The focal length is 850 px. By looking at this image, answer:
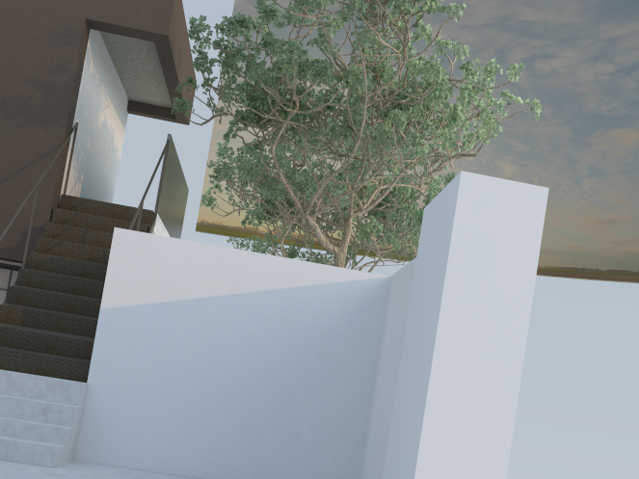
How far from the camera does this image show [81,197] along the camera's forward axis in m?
12.0

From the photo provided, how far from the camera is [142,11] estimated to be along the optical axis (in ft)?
36.0

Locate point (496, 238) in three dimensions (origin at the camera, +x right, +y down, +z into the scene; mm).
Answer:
(937, -6, 4489)

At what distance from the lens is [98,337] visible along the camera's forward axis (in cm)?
818

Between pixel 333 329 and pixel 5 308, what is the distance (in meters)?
3.36

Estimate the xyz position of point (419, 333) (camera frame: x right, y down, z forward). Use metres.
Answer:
(0.58, 0.54, 4.84)

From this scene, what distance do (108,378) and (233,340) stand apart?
123 cm

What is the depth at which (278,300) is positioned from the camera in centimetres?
837

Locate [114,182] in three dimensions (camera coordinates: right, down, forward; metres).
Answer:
(-3.28, -0.88, 14.12)

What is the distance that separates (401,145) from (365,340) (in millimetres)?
2518

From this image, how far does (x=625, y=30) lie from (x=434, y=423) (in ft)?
64.0

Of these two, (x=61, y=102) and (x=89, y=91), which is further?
(x=89, y=91)

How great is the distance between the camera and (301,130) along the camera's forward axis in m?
10.6

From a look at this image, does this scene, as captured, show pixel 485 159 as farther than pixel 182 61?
Yes

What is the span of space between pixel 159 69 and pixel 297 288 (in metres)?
5.56

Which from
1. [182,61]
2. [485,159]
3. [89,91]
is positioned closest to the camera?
[89,91]

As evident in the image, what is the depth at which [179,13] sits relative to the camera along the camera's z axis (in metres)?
11.7

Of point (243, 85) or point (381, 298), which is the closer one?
point (381, 298)

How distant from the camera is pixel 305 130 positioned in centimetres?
1118

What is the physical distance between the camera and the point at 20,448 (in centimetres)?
722

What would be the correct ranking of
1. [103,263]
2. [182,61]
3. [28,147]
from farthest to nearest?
1. [182,61]
2. [28,147]
3. [103,263]

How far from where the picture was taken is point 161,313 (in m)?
8.26

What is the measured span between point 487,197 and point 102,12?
7.71 metres
